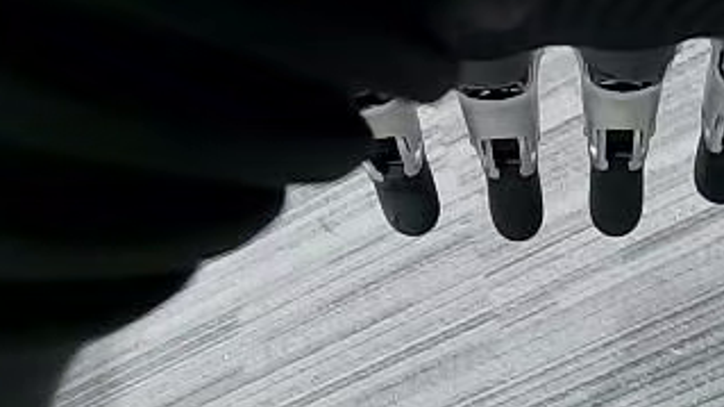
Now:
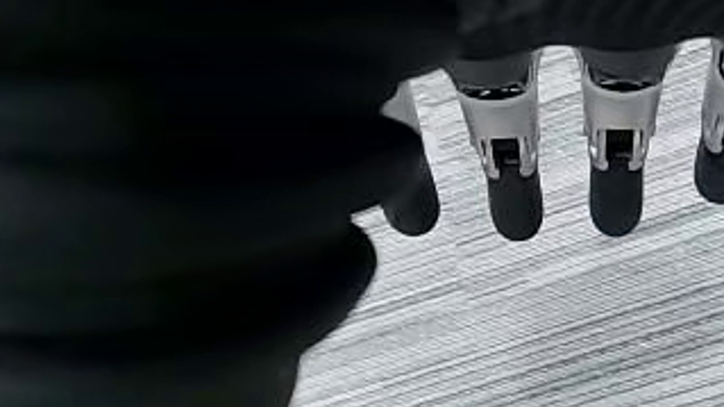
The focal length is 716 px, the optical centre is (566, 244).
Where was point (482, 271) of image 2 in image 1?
[512, 299]
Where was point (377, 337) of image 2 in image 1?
[421, 373]
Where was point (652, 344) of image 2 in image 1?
[686, 351]
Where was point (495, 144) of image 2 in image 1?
on the gripper
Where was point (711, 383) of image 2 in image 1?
out of view
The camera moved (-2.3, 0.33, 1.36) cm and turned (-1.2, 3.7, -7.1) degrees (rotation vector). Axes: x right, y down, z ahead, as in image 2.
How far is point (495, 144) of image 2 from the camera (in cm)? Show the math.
Match in image 1: it moves with the camera, so can't triangulate
Depth ≈ 16.2 cm
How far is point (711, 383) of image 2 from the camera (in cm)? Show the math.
Match in image 1: out of view, so can't triangulate
Depth ≈ 61.0 cm
